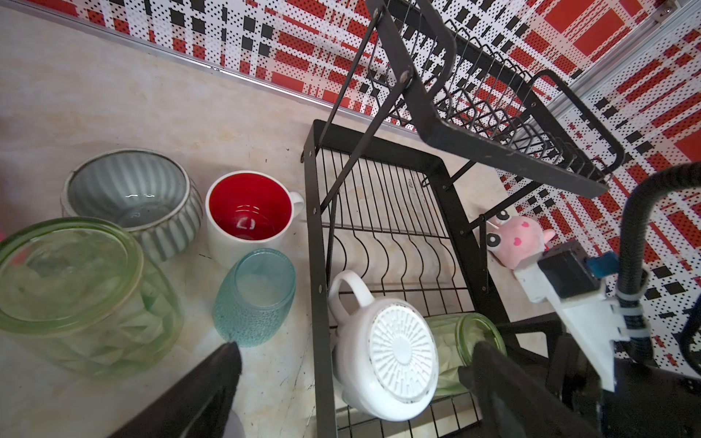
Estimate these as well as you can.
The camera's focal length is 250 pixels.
- What's the horizontal offset of the white bracket @ [581, 315] from the tool tip in this view in mm? Just the number. Count right as positive.
= 162
- Measured only along the gripper's pointing direction, how far away from the fingertips is the white bracket @ [581, 315] in mm? Just the number.
= 65
